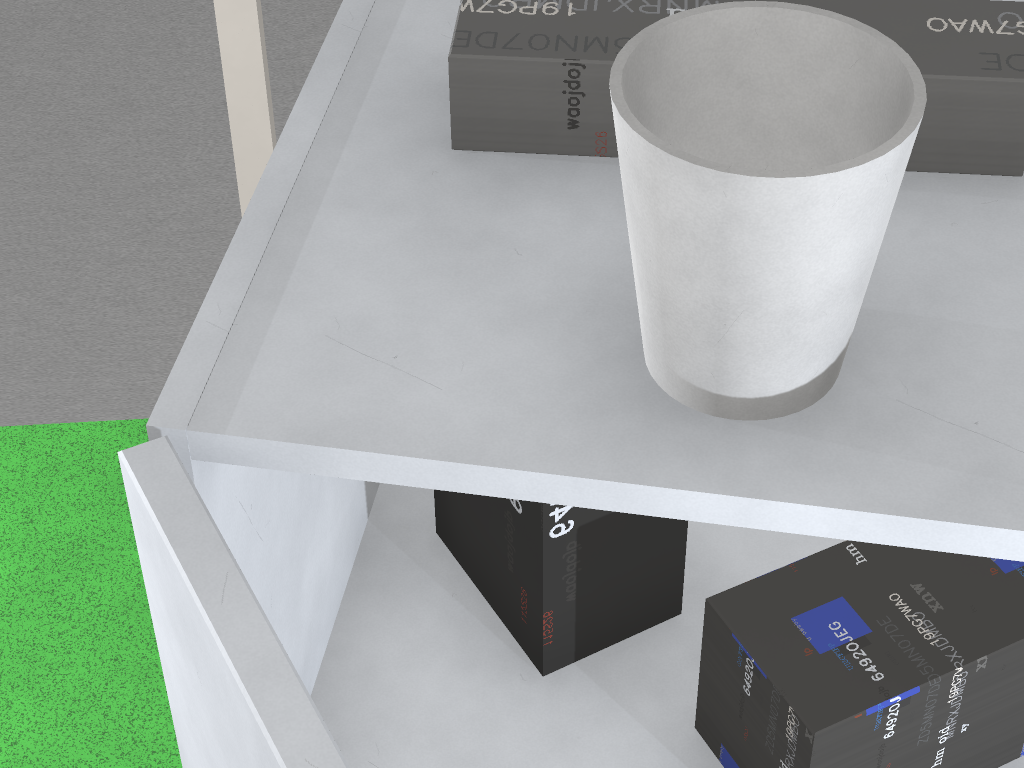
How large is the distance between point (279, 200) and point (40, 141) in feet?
7.818

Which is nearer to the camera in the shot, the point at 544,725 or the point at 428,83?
the point at 428,83

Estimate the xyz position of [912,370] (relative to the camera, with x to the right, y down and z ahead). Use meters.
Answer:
(0.111, -0.004, 0.540)

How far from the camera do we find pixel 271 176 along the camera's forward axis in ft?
1.999

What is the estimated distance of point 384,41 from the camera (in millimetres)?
667

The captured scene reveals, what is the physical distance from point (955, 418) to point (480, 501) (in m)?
0.227

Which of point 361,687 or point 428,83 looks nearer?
point 428,83

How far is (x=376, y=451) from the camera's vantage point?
51.8 cm

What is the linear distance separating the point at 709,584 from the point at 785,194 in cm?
31.2

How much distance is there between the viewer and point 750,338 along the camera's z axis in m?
0.500

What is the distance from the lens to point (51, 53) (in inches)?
120.29

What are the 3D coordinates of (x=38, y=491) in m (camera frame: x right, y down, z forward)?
(-0.265, 0.060, 1.086)

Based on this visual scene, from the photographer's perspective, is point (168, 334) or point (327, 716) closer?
point (327, 716)

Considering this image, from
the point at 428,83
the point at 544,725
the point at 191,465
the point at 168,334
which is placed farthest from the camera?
the point at 168,334

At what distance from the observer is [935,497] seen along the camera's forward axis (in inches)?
19.82

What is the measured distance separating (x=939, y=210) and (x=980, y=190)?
0.057 feet

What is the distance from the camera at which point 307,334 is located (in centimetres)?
55.4

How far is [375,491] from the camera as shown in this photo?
2.570 ft

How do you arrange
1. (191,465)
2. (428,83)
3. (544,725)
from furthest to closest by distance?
(544,725), (428,83), (191,465)

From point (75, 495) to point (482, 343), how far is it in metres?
0.588

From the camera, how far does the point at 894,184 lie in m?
0.480

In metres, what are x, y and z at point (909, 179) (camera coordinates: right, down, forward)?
(0.124, -0.064, 0.605)

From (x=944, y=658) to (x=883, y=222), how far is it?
195mm
